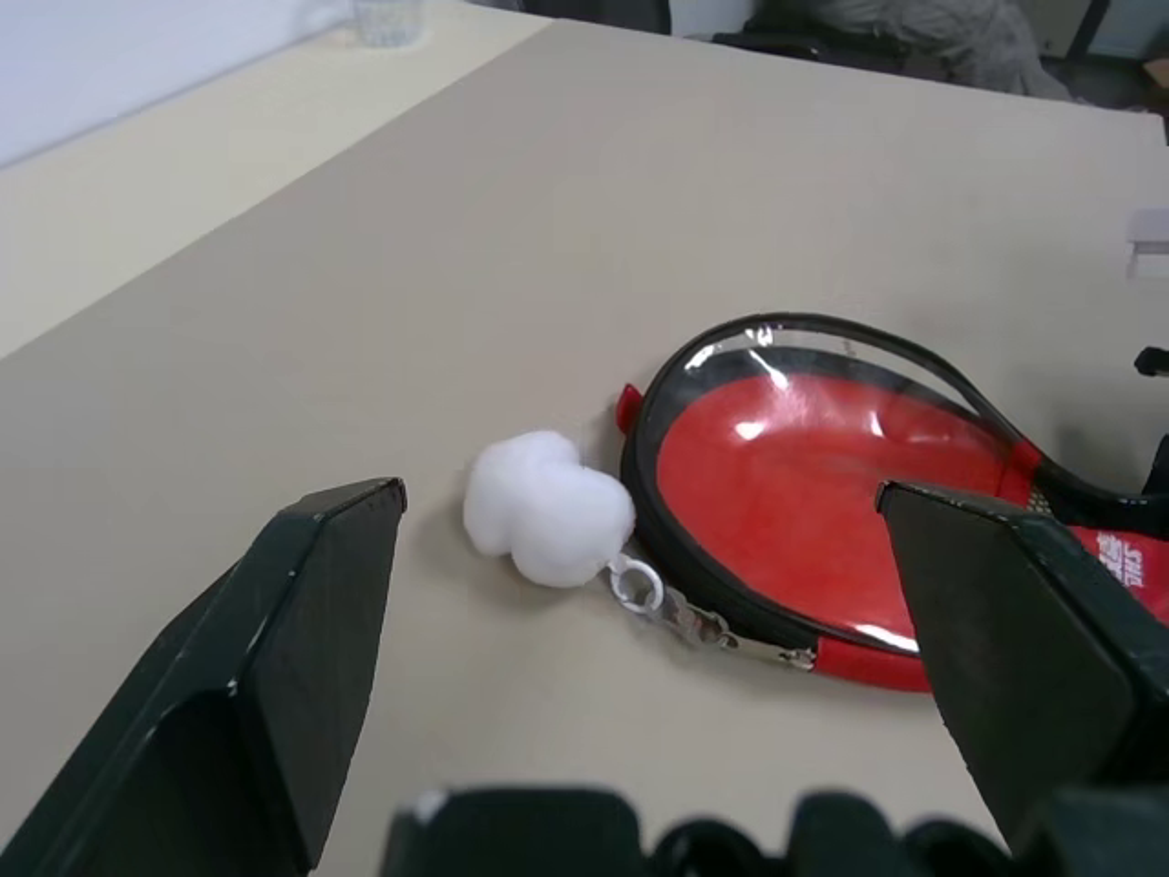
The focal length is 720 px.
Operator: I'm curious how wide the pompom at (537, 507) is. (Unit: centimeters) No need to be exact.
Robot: 6 cm.
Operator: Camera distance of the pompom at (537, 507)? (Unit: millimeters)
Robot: 244 mm.
